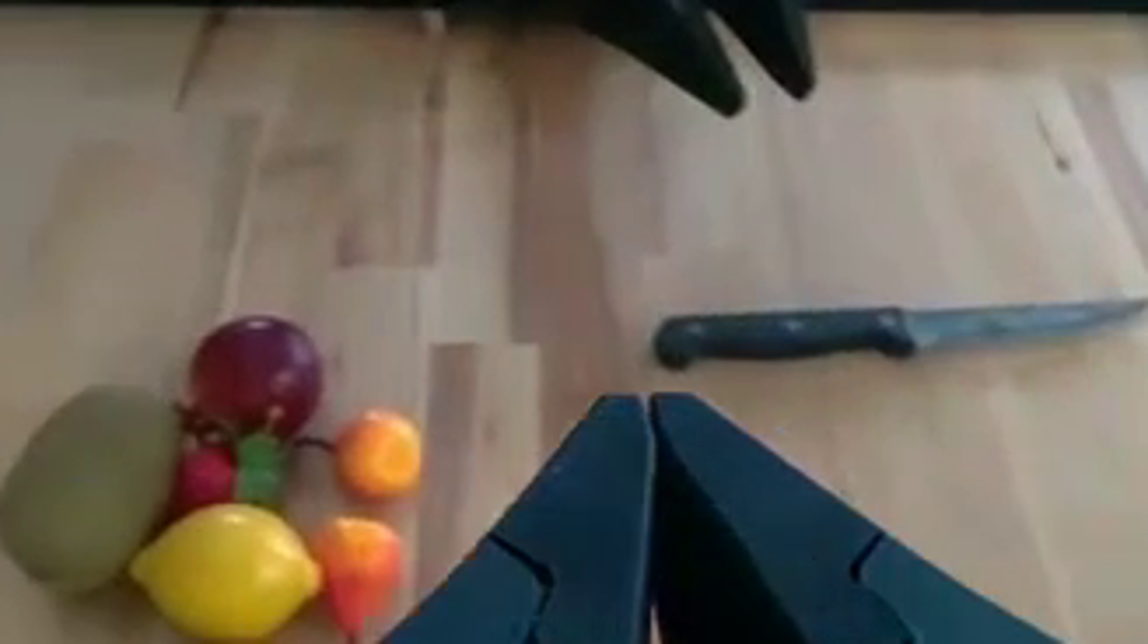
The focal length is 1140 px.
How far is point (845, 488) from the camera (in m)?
0.417
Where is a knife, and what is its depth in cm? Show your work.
Pixel: (901, 330)
Edges: (655, 343), (1124, 321)
Span in pixels = √((1124 - 655)² + (343 - 321)²) = 470 px
Actual span ≈ 19.9 cm
Depth = focal length × actual span / span in pixels = 1140 × 19.9 / 470 = 48.3 cm
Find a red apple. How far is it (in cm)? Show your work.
Pixel: (257, 362)
Edges: (190, 366), (319, 383)
Span in pixels = √((319 - 190)² + (383 - 366)²) = 130 px
Actual span ≈ 4.5 cm
Depth = focal length × actual span / span in pixels = 1140 × 4.5 / 130 = 39.5 cm
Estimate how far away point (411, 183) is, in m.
0.513
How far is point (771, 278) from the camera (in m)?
0.483
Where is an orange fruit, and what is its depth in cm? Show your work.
Pixel: (379, 446)
Edges: (379, 411), (379, 498)
Span in pixels = 498 - 411 = 87 px
Actual span ≈ 3.0 cm
Depth = focal length × actual span / span in pixels = 1140 × 3.0 / 87 = 39.3 cm
